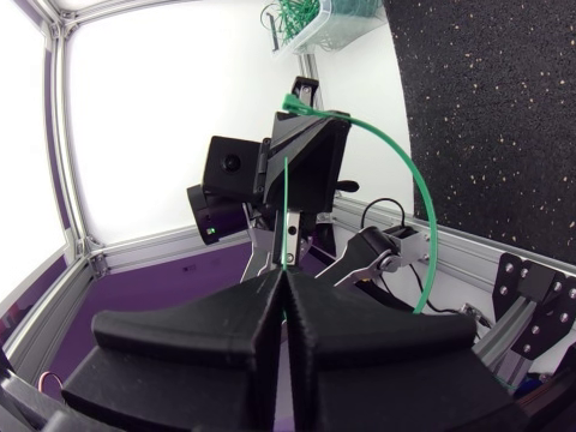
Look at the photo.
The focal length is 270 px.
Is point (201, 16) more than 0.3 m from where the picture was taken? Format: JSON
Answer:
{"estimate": true}
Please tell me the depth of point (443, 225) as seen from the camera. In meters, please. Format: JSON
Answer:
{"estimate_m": 0.449}
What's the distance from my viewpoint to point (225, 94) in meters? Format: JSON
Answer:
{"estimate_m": 0.702}
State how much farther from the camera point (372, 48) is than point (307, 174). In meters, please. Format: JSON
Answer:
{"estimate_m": 0.318}
